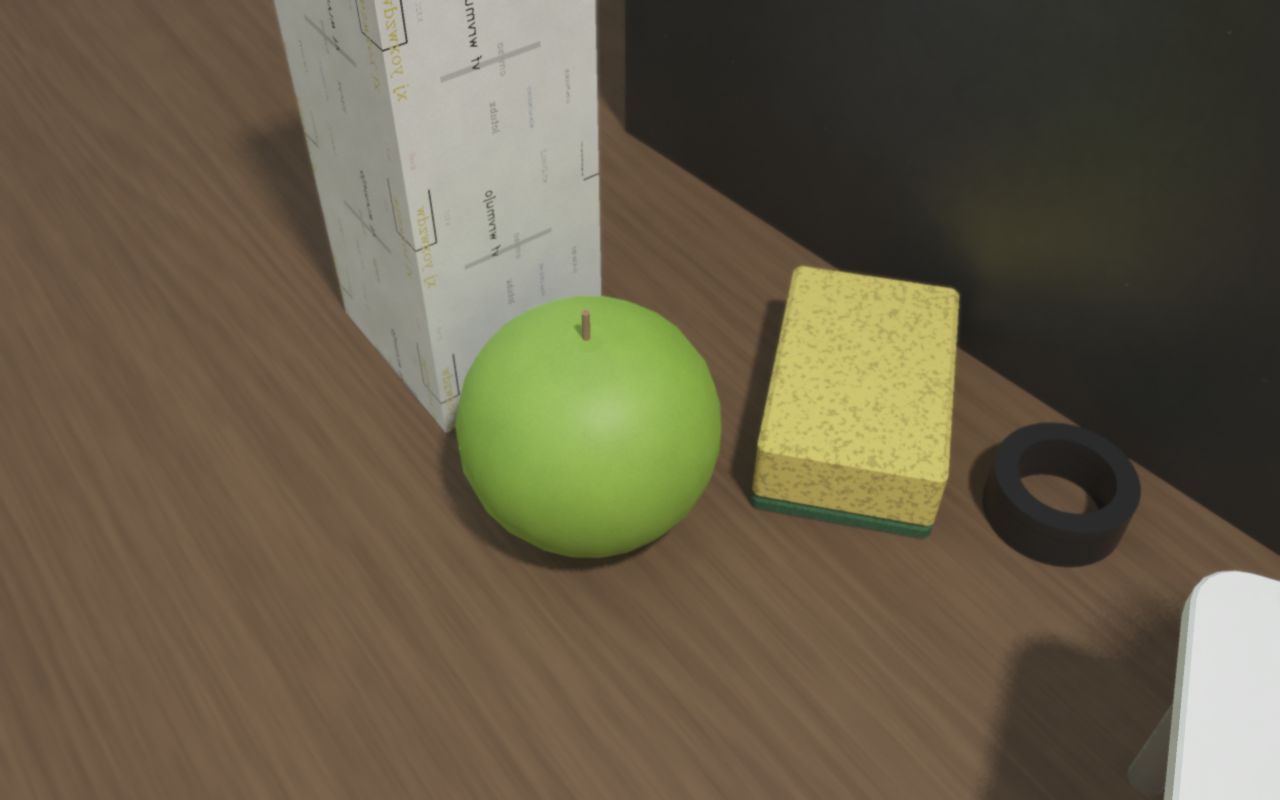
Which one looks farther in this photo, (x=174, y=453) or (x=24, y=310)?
(x=24, y=310)

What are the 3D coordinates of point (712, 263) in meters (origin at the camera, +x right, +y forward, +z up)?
(0.030, 0.496, 0.057)

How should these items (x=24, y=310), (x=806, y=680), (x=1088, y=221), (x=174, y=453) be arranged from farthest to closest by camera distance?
(x=24, y=310) > (x=174, y=453) > (x=1088, y=221) > (x=806, y=680)

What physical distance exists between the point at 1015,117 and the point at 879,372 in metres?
0.09

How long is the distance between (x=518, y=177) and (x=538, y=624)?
141 mm

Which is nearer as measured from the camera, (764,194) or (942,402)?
(942,402)

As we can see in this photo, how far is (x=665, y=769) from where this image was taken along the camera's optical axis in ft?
1.12

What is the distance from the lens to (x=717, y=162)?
1.703 feet

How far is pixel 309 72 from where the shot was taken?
37.7cm

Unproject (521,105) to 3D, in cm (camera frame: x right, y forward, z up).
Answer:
(-3.6, 35.8, 8.8)

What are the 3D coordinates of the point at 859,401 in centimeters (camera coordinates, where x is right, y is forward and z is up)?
(7.3, 39.7, -0.1)

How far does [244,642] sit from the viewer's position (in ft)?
1.21

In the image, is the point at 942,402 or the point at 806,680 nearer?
the point at 806,680

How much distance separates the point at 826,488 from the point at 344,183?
18.9 centimetres

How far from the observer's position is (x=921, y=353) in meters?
0.41

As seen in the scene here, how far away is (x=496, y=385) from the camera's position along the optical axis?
35.1 centimetres

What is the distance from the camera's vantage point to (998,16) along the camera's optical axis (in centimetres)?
37.5

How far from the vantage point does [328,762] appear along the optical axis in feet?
1.12

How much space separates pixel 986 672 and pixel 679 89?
0.913 ft

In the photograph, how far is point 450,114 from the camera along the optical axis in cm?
34.4

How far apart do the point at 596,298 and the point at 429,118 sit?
0.07 meters

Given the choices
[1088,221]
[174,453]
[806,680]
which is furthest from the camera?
[174,453]

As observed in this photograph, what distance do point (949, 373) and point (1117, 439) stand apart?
7.0cm
